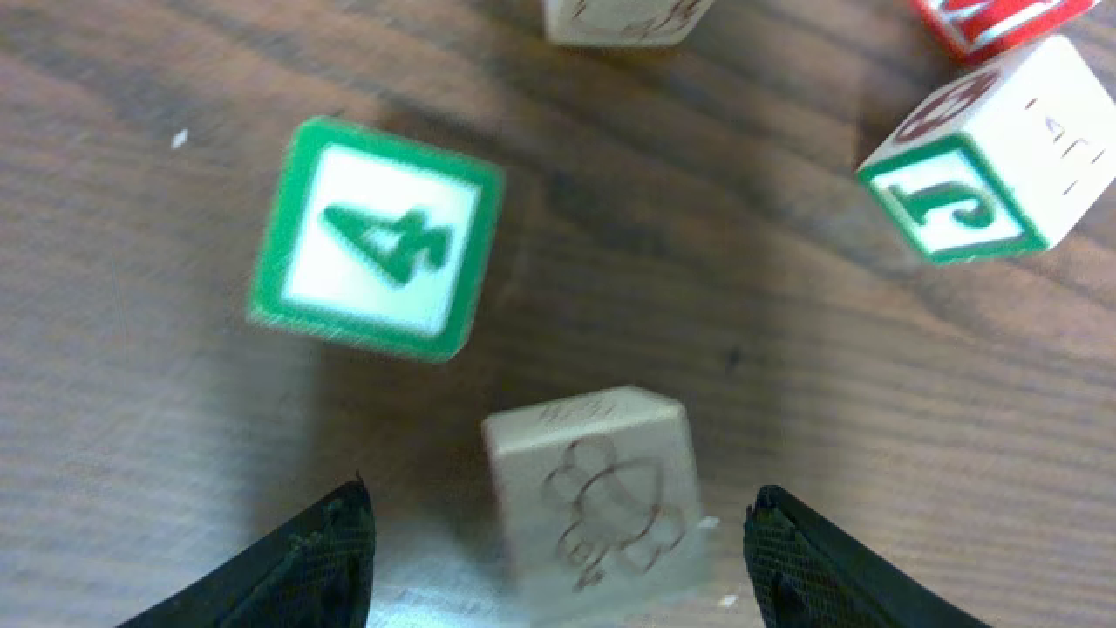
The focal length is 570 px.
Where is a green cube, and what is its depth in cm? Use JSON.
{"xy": [377, 241], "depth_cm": 8.1}
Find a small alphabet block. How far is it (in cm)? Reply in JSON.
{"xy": [989, 171], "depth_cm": 10.4}
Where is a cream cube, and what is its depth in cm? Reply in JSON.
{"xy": [602, 32], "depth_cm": 11.6}
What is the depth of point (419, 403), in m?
0.111
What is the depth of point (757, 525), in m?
0.093
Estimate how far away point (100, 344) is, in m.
0.100
